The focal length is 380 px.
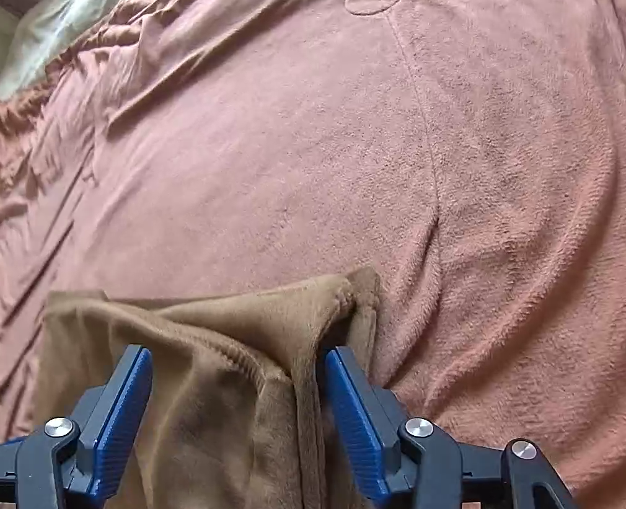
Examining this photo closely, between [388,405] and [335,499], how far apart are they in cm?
6.6

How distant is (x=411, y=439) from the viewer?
0.08 meters

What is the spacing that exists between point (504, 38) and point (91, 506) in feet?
0.89

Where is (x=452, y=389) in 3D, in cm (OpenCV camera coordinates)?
(5.9, 5.4, 15.2)

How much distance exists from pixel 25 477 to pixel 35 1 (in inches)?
67.38

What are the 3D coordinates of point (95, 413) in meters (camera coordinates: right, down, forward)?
(-0.051, 0.039, 0.080)

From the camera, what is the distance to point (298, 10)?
292 millimetres

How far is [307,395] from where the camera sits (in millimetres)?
133

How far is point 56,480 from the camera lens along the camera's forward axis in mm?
56

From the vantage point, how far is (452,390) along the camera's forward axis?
0.499ft

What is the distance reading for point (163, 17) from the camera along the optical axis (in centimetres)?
39.0

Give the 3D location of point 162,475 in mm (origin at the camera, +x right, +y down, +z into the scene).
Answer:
(-61, 96, 144)

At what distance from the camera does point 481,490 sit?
0.07 metres

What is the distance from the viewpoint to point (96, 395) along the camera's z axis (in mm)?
87

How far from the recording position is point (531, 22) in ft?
0.60

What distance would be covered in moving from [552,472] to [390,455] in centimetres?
4.0
